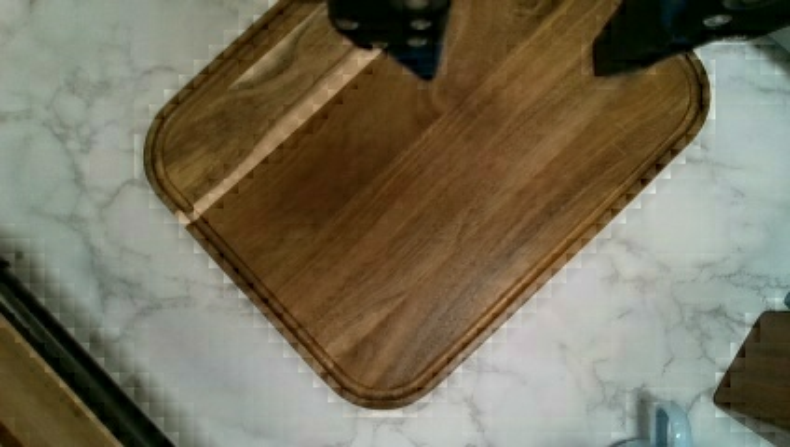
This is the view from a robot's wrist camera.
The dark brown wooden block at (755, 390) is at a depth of 0.389 m.
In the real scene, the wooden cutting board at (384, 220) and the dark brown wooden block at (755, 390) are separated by 0.284 m, point to point.
